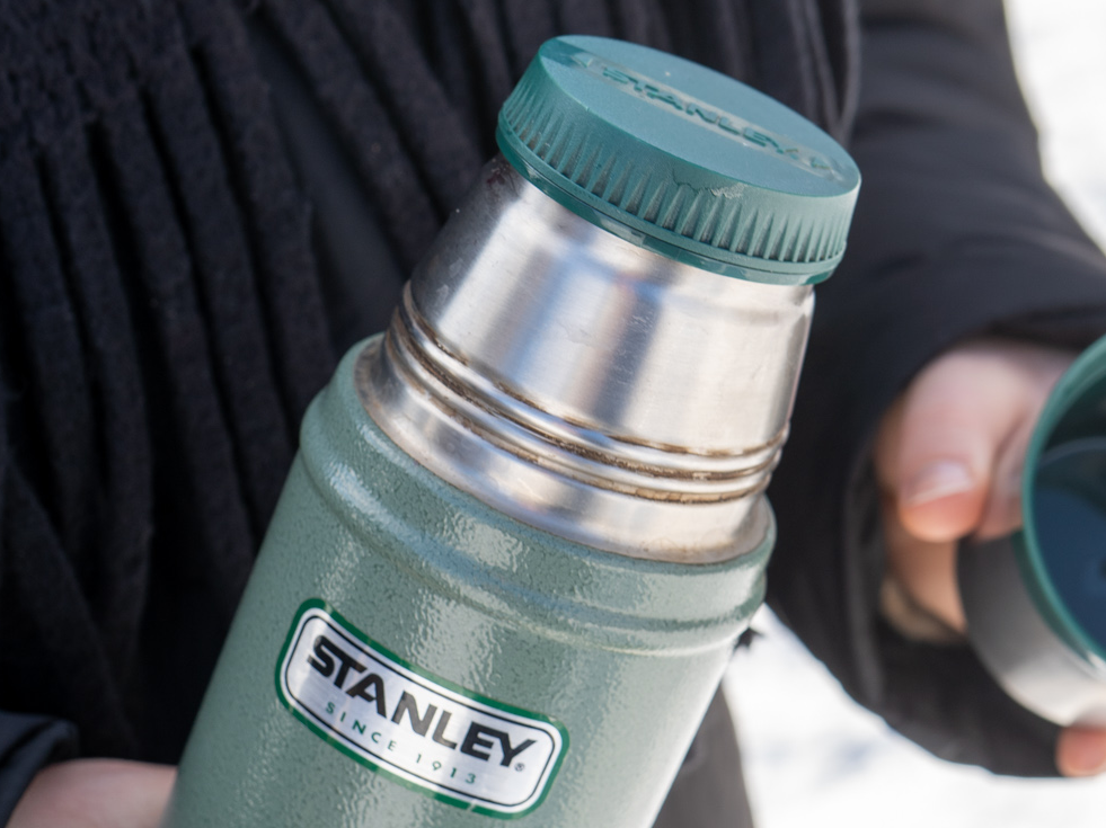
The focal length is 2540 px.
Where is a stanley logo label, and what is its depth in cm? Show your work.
Pixel: (414, 720)
Edge pixels: (283, 653), (548, 788)
Apparent span = √((548 - 283)² + (788 - 653)²) = 297 px
Physical span ≈ 5.0 cm
Distance from the camera = focal length · physical span / apparent span = 2540 · 5.0 / 297 = 42.8 cm
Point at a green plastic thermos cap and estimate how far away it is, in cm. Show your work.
Pixel: (680, 158)
Edge pixels: (519, 88), (846, 231)
Apparent span = √((846 - 519)² + (231 - 88)²) = 357 px
Physical span ≈ 5.7 cm
Distance from the camera = focal length · physical span / apparent span = 2540 · 5.7 / 357 = 40.6 cm
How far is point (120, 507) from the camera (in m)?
0.526
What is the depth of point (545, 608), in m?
0.417
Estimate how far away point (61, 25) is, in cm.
48.7
